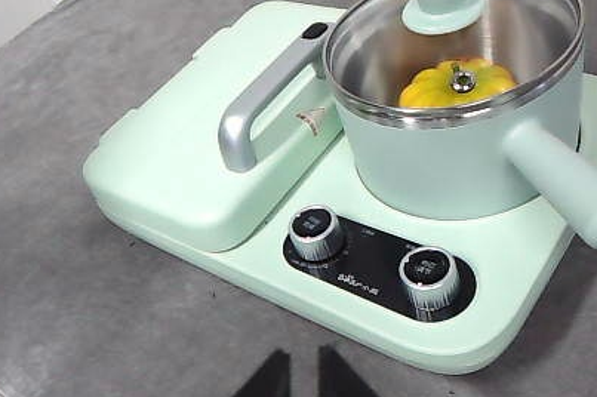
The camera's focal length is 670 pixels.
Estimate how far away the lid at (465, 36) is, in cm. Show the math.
Real size ~ 15.4 cm
Opposite edges: (327, 73), (581, 6)
Size in pixels = sqrt((581 - 327)**2 + (73 - 6)**2) = 263 px
Depth = focal length * real size / size in pixels = 670 * 15.4 / 263 = 39.2 cm
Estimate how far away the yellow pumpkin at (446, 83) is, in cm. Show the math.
Real size ~ 6.9 cm
Opposite edges: (402, 91), (510, 73)
Size in pixels = sqrt((510 - 402)**2 + (91 - 73)**2) = 109 px
Depth = focal length * real size / size in pixels = 670 * 6.9 / 109 = 42.4 cm
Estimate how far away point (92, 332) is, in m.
0.52
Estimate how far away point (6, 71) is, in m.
0.87
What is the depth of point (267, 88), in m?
0.47
